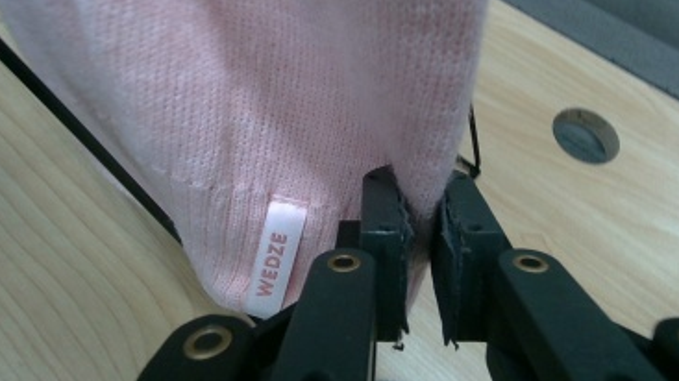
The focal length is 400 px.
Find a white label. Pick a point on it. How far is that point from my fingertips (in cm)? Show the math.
Where the fingertips would meet: pixel (412, 197), depth ≈ 11.2 cm
White label: pixel (283, 224), depth ≈ 13.1 cm
Forward = object depth − fingertip depth = 13.1 − 11.2 = 1.9 cm
Right of the fingertips ≈ -4.0 cm
Down from the fingertips ≈ 1.0 cm
Total distance = √(forward² + right² + down²) = √(1.9² + (-4.0)² + 1.0²) = 4.5 cm
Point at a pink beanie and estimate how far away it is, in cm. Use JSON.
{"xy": [261, 73], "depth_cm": 10.3}
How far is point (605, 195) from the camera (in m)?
0.267
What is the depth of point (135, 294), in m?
0.210
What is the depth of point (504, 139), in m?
0.282
